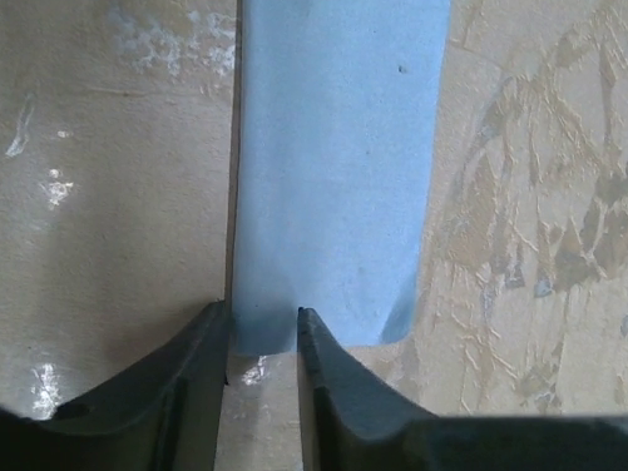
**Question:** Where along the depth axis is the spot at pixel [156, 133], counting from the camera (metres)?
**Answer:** 0.138 m.

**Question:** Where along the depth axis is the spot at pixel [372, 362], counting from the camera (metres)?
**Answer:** 0.176 m.

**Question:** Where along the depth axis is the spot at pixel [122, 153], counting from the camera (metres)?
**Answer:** 0.136 m.

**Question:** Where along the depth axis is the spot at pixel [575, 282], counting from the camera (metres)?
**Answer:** 0.207 m.

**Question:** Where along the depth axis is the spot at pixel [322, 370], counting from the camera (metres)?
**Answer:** 0.093 m.

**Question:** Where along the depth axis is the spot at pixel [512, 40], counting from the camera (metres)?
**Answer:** 0.178 m.

